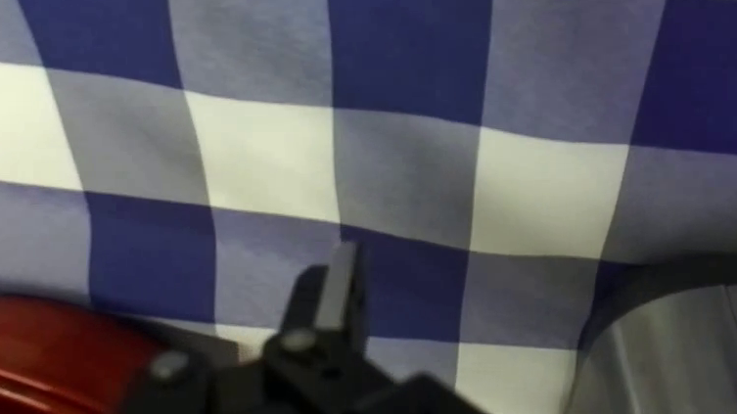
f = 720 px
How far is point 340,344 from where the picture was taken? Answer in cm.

11.8

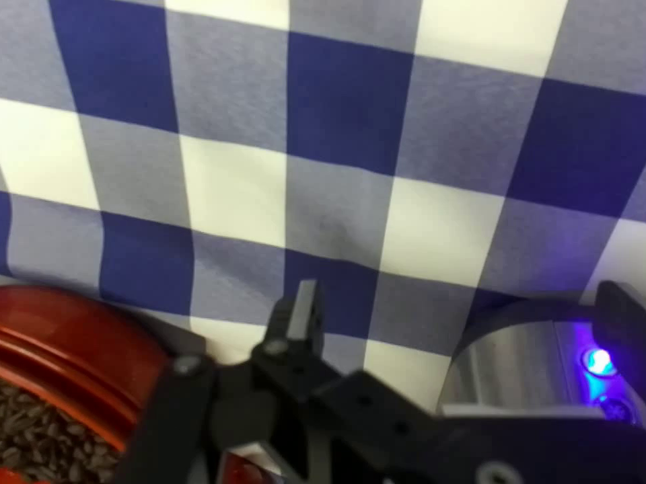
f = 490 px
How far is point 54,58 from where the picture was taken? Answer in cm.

18.5

